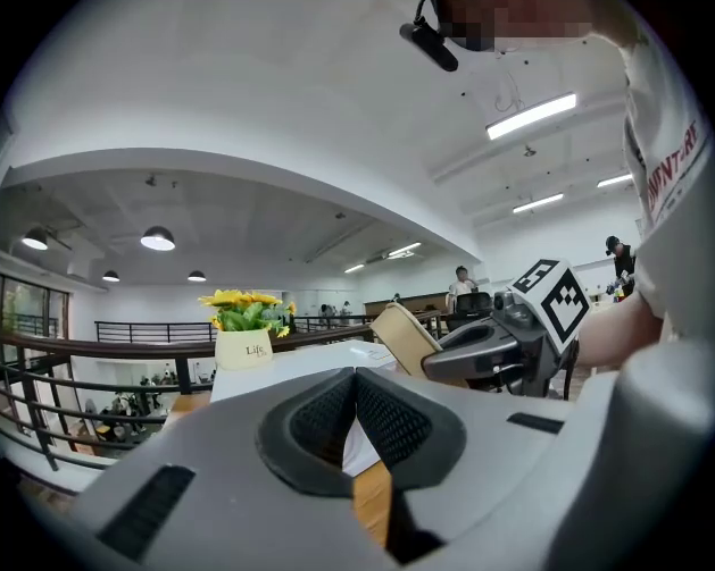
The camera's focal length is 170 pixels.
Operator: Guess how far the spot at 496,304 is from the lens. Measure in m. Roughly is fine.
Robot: Maybe 0.2 m.
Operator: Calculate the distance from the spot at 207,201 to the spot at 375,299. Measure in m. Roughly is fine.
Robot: Approximately 5.8 m.
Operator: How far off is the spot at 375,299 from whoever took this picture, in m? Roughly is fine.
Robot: I'd estimate 6.4 m.
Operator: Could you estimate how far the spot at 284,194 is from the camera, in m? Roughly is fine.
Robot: 2.9 m from the camera.
